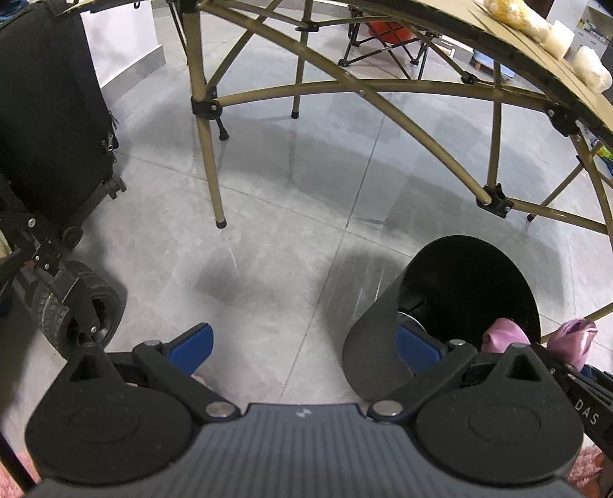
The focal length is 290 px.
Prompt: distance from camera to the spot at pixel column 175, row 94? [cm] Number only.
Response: 81

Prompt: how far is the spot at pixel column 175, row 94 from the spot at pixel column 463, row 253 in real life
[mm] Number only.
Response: 994

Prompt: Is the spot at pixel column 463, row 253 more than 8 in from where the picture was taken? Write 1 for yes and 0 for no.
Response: 1

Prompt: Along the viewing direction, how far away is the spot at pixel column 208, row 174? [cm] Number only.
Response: 45

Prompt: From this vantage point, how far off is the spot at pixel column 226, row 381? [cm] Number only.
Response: 46

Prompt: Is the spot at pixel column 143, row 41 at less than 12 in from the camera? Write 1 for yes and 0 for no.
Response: 0

